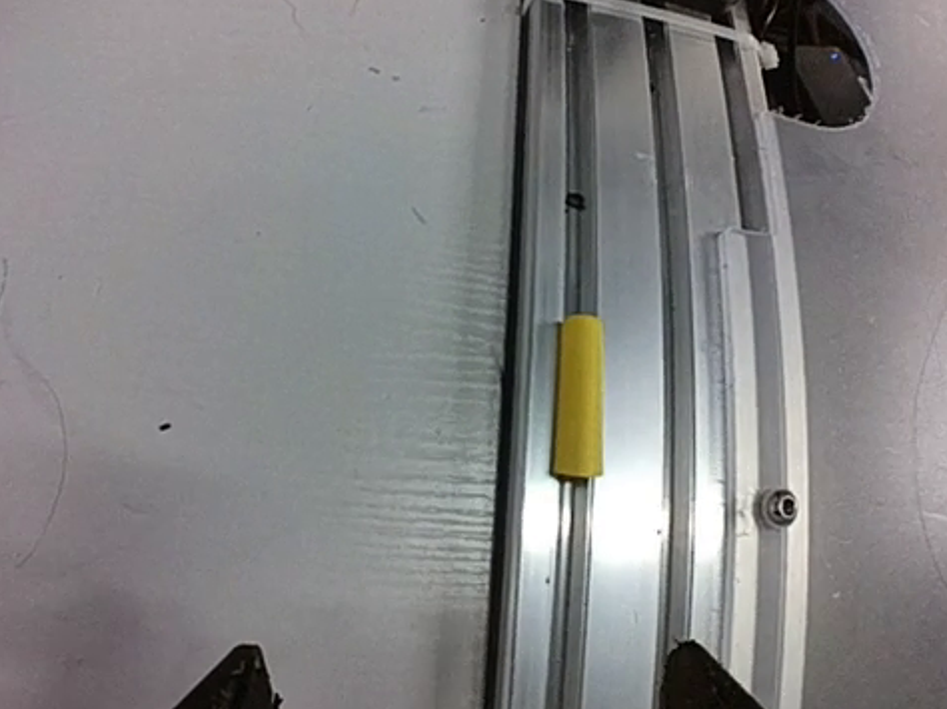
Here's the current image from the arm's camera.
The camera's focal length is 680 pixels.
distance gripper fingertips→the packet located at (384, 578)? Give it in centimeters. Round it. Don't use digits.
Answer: no packet visible
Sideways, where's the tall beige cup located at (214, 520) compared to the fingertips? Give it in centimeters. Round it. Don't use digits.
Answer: no tall beige cup visible
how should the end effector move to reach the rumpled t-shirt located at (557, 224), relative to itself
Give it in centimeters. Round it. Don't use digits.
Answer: no rumpled t-shirt in view
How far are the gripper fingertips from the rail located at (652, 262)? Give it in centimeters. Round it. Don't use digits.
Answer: thirteen centimetres
